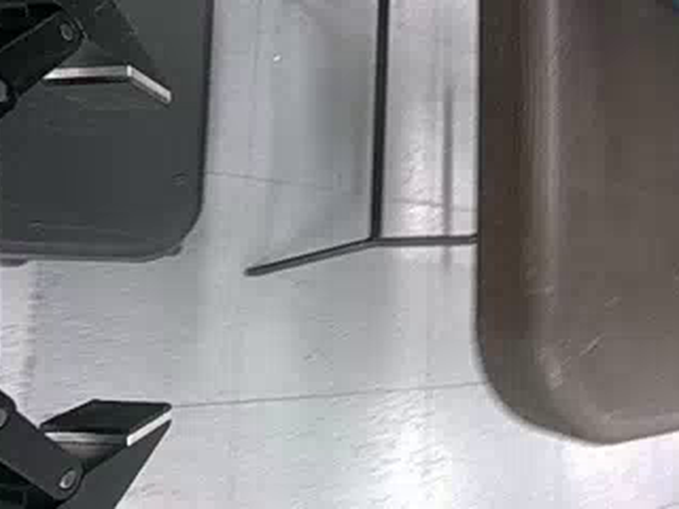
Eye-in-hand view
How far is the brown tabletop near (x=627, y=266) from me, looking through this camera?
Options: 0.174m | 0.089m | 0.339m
0.174m
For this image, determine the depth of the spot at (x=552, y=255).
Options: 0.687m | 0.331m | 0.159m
0.159m
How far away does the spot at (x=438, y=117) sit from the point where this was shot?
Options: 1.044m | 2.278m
1.044m
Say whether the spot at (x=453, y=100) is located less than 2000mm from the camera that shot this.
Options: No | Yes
Yes
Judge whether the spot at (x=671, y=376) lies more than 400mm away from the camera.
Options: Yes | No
No
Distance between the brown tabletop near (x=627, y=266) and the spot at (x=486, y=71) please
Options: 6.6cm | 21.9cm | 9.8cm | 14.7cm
9.8cm
